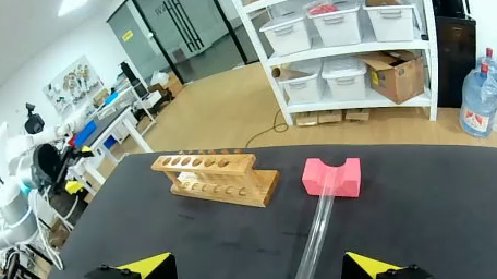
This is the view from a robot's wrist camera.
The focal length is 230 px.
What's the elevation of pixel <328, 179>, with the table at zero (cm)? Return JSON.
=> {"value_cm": 2.3}
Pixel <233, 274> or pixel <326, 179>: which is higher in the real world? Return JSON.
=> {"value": "pixel <326, 179>"}
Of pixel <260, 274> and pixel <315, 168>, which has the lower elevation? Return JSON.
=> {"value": "pixel <260, 274>"}
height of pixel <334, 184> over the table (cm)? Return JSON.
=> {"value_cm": 1.9}
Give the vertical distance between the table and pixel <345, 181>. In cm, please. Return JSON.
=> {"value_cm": 3.4}
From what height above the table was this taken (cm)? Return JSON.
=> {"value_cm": 28.0}
